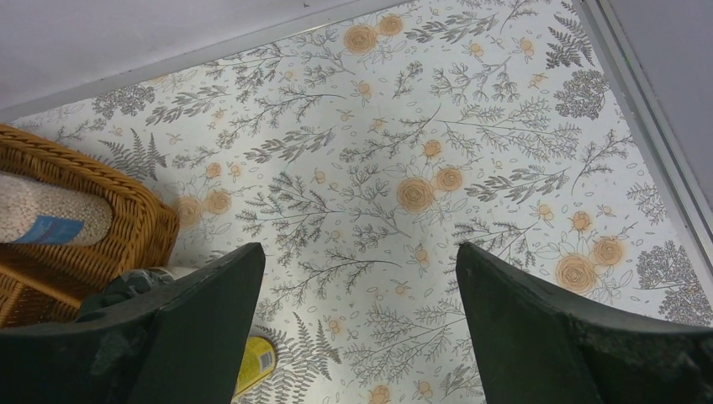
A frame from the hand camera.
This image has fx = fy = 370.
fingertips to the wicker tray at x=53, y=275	40 centimetres
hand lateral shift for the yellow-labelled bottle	left: 9 centimetres
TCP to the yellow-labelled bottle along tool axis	2 centimetres
